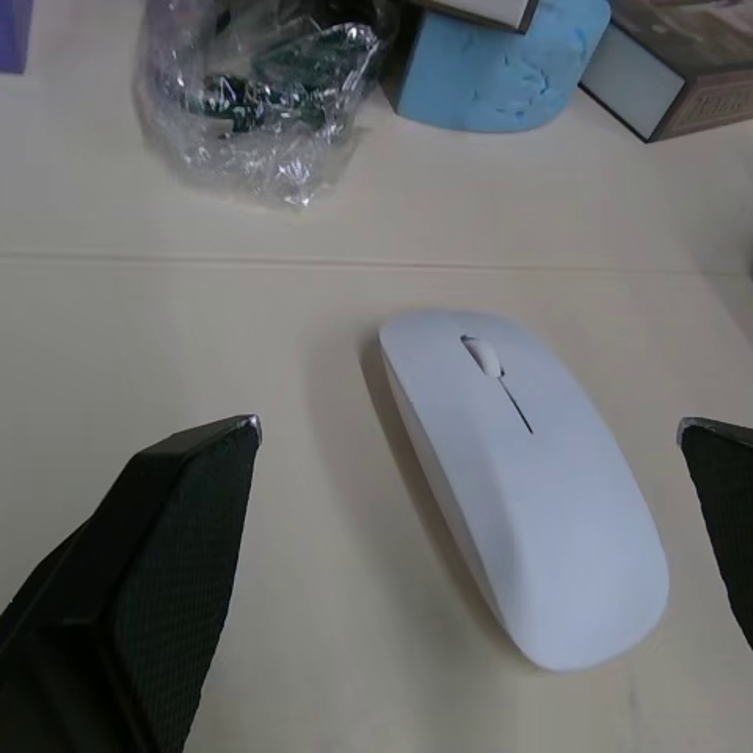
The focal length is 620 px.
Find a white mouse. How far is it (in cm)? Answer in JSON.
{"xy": [534, 487], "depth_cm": 16.9}
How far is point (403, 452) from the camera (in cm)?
18.7
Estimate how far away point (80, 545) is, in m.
0.062
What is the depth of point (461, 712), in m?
0.142
